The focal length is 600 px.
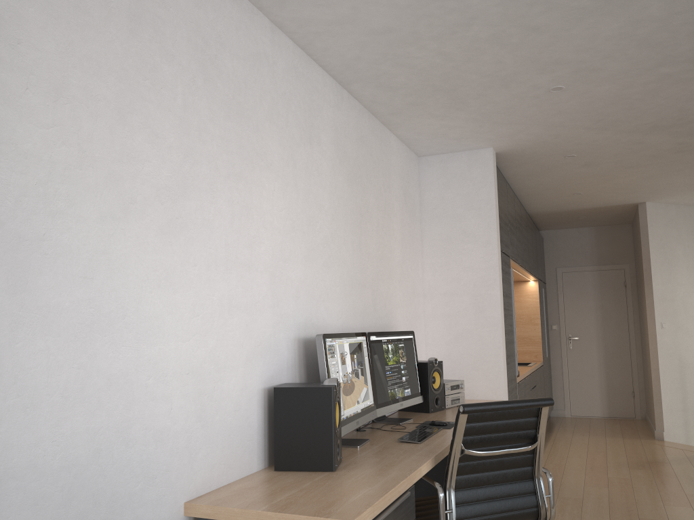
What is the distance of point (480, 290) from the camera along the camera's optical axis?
465 cm

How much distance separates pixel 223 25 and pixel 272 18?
16.0 inches

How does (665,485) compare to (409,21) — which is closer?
(409,21)

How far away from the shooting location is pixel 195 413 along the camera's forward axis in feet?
6.71

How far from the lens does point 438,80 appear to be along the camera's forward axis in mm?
3428

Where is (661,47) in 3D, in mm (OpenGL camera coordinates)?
(1610, 1087, -3075)

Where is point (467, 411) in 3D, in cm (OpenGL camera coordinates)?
(48, -61, -240)

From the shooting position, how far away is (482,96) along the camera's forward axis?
3.67m

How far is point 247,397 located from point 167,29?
138 centimetres

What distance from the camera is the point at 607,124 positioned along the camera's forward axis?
13.9 ft

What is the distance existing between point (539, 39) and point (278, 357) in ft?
6.52

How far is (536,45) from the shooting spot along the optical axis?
3.01 metres

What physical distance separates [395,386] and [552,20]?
6.93ft

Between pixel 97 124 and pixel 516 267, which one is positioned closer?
pixel 97 124

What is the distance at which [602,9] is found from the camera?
2.69 meters

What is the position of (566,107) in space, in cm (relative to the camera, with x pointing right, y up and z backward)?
(142, 99, -390)

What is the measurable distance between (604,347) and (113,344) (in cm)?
804

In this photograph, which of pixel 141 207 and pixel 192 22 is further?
pixel 192 22

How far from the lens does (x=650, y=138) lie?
458 cm

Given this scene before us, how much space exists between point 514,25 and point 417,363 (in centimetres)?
211

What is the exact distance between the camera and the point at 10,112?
4.80 ft

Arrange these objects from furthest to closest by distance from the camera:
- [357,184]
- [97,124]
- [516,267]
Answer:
[516,267]
[357,184]
[97,124]

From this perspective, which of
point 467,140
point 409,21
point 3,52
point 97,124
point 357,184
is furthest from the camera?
point 467,140
